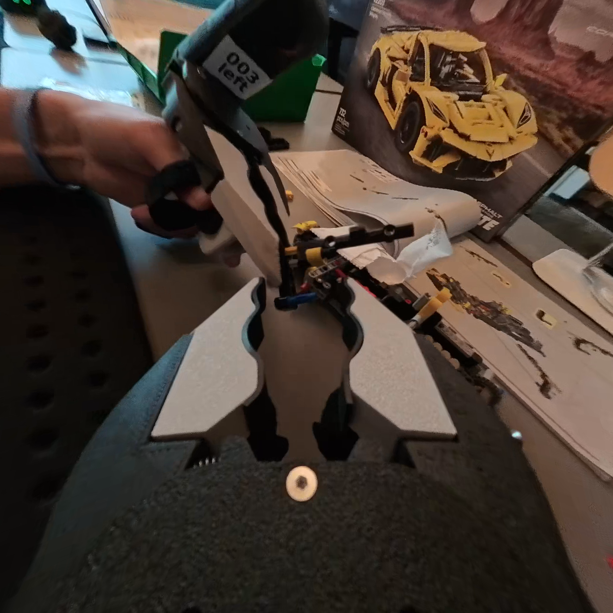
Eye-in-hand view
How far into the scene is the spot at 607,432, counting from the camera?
~23.0 centimeters
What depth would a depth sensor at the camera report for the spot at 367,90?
~45.3 centimeters
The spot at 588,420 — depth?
~23.4 centimeters
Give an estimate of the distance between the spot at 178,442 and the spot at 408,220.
~31.0 centimeters
